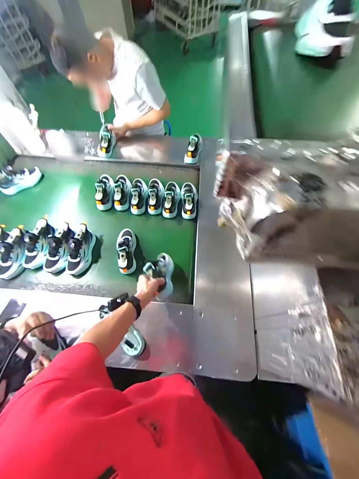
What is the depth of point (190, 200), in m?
0.965
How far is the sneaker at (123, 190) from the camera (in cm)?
100.9
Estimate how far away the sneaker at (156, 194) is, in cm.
100.1
